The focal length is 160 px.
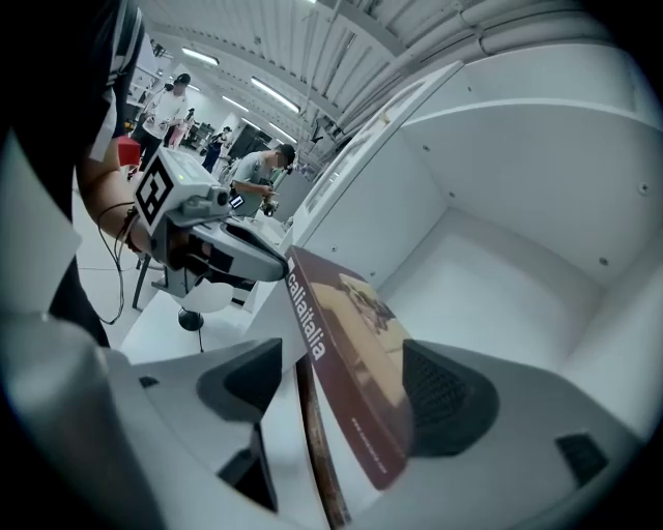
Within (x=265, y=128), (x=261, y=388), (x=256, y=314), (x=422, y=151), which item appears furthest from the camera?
(x=265, y=128)

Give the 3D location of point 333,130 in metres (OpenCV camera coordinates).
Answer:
(-0.028, -2.454, 2.386)

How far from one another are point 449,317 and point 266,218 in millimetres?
1755

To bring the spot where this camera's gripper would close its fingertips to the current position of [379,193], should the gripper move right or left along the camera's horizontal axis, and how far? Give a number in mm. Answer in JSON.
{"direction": "right", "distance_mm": 96}

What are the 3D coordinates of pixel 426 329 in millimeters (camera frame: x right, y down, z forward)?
(183, 133, 273)

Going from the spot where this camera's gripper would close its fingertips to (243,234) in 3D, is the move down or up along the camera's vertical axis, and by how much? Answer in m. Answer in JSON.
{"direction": "up", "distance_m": 0.091}

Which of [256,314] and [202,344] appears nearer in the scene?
[256,314]

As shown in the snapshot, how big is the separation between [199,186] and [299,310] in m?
0.18

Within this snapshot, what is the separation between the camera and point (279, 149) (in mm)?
1182

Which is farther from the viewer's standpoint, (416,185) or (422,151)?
(416,185)

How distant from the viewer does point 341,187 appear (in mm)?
268

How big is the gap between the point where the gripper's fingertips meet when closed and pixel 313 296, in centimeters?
3.8

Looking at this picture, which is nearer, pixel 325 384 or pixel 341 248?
pixel 325 384

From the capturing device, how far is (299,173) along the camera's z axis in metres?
2.16

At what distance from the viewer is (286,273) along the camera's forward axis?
17.2 cm

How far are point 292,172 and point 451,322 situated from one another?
2.54 metres

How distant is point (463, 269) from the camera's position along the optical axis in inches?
10.31

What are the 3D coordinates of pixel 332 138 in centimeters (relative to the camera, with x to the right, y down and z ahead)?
(-5.1, -251.4, 264.6)

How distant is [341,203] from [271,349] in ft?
0.87

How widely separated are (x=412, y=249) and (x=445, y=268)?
0.10 meters

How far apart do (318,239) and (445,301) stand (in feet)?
0.93

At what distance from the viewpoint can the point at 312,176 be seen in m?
2.89

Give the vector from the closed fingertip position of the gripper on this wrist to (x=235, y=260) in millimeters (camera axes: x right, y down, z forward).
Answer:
(-92, -56, 34)

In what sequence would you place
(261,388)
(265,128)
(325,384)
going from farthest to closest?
(265,128) → (325,384) → (261,388)

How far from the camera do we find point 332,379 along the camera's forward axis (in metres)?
0.09

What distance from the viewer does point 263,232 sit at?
1252 mm

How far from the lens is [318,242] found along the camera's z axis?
0.31 meters
